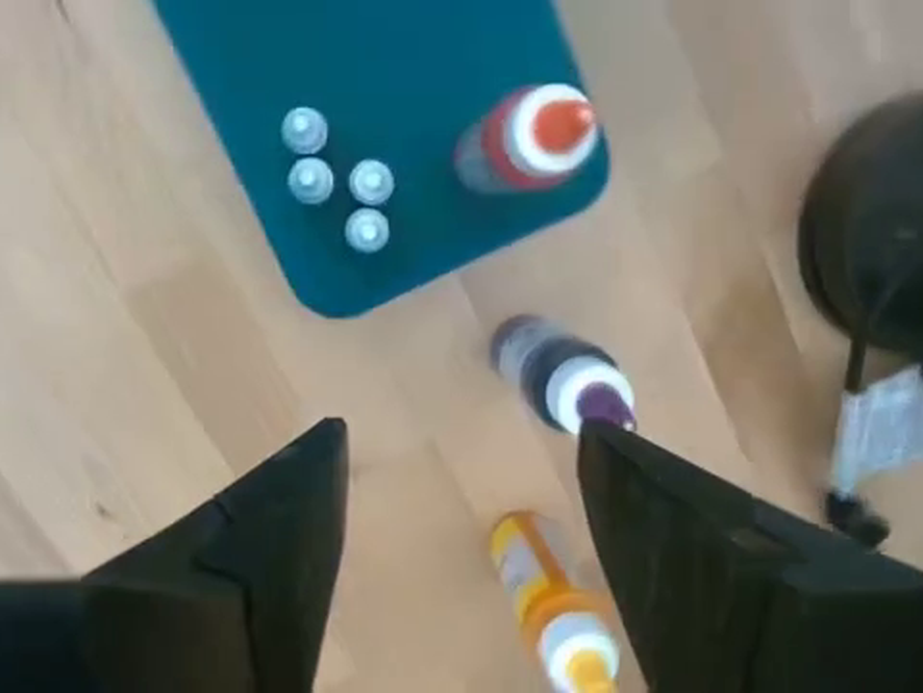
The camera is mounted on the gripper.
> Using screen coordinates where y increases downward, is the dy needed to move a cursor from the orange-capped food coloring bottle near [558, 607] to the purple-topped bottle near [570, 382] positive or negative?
negative
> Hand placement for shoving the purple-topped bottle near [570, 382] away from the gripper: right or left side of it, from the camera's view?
left
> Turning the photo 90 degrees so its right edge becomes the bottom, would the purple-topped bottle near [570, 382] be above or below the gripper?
below
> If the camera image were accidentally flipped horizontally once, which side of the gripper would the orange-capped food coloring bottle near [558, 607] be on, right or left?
left
